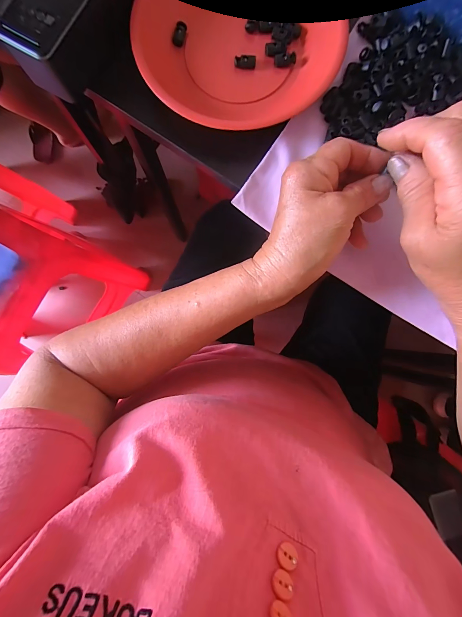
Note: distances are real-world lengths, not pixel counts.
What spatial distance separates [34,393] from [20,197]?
2.915 ft

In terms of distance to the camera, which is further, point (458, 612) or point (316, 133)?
point (316, 133)

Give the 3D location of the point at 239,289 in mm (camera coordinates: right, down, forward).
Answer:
(7, -15, 213)

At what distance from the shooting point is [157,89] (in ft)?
0.81

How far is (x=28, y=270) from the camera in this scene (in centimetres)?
54.8

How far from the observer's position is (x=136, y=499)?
153 mm

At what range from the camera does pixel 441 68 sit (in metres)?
0.25

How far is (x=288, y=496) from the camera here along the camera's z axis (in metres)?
0.18

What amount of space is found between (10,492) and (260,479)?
0.465 ft

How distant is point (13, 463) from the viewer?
0.16m

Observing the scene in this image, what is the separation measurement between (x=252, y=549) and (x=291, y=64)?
397mm

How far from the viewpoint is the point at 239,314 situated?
0.23m

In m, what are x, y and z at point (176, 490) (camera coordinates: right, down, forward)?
(-0.032, 0.107, 0.161)

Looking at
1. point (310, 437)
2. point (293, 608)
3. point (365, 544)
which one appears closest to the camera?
point (293, 608)

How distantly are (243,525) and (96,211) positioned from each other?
3.626ft

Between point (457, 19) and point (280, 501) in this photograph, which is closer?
point (280, 501)

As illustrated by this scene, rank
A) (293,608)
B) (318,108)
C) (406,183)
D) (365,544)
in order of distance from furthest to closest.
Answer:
(318,108) > (406,183) > (365,544) > (293,608)

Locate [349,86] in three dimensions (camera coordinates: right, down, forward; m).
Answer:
(0.113, -0.213, 0.263)

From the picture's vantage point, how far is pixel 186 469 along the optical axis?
0.550 feet

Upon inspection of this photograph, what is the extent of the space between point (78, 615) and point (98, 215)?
1110 millimetres

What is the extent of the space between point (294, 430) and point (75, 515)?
0.15 meters

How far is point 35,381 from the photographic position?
22.3 cm
